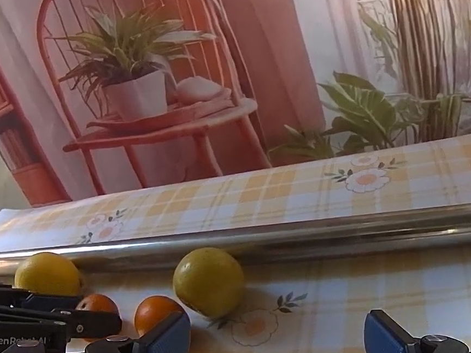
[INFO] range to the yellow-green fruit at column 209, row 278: 24.8 cm
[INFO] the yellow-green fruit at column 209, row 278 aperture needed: 4.6 cm
